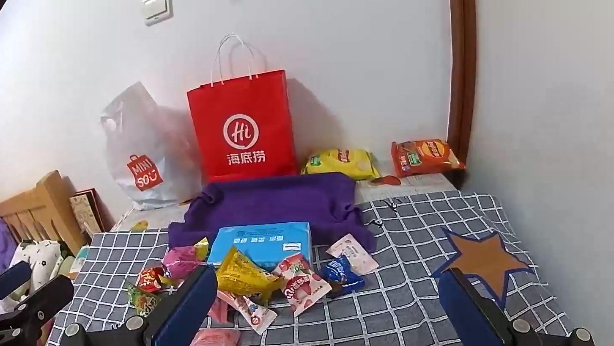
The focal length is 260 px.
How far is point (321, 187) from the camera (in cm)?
59.9
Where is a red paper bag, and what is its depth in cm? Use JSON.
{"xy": [239, 116], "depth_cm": 53.8}
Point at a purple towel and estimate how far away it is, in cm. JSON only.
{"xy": [322, 200], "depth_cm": 55.9}
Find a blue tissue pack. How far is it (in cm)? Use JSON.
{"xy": [265, 244], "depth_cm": 37.1}
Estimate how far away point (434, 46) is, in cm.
58.5
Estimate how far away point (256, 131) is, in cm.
56.0
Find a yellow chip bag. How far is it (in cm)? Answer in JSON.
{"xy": [354, 164], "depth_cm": 64.4}
